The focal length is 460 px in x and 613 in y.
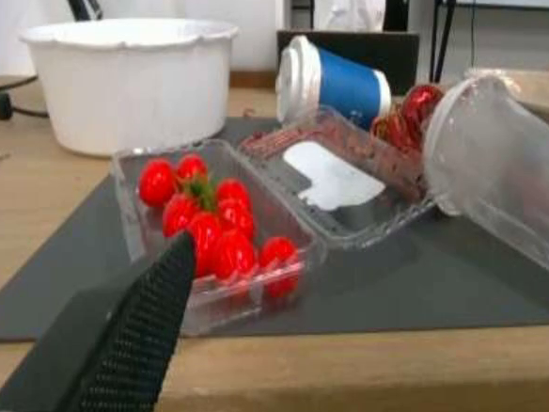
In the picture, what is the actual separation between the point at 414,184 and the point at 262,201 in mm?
108

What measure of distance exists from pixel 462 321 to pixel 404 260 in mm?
64

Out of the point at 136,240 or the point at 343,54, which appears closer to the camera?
the point at 136,240

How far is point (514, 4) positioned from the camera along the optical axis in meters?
2.433

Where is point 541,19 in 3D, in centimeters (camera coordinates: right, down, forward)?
(175.5, -91.9, 272.1)

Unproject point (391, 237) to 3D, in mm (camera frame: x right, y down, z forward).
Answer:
(88, 18, 327)

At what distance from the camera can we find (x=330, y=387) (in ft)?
0.704

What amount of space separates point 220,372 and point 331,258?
10.9cm

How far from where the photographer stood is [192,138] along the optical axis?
0.509 metres

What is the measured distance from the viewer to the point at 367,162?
14.65 inches

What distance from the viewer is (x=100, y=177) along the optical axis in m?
0.448

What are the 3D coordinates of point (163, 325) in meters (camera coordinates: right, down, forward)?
(-0.023, 0.020, 0.105)

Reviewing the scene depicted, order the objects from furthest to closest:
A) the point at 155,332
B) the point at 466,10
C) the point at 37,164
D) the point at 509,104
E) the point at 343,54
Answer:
the point at 466,10 > the point at 343,54 > the point at 37,164 > the point at 509,104 > the point at 155,332

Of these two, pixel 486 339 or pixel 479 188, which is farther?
pixel 479 188

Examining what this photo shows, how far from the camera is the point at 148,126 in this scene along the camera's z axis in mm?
479

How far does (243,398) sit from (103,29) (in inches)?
19.82

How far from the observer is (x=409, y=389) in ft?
0.692

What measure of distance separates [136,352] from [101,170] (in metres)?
0.394

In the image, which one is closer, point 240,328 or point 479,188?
point 240,328

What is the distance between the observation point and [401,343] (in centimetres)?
23.5

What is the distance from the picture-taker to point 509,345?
226mm

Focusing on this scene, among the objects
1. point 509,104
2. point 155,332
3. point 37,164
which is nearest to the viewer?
point 155,332

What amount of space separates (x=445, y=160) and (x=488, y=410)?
0.471ft
